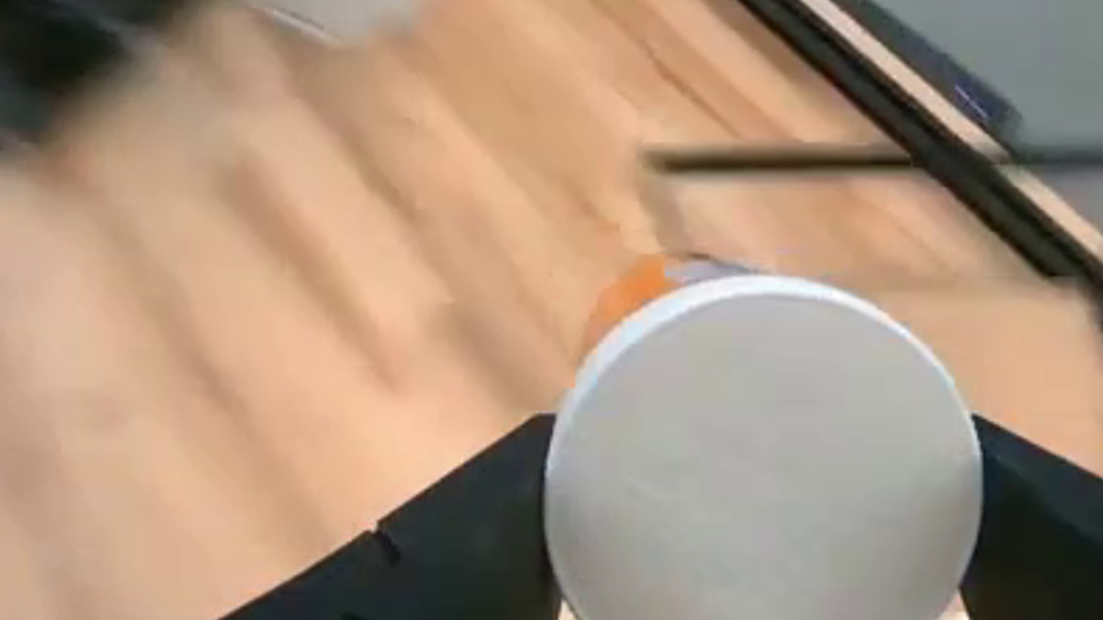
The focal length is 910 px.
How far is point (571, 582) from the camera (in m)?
0.092
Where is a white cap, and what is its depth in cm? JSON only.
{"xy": [763, 495], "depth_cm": 9.2}
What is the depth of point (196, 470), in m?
0.519
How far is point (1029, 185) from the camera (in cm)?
49.8
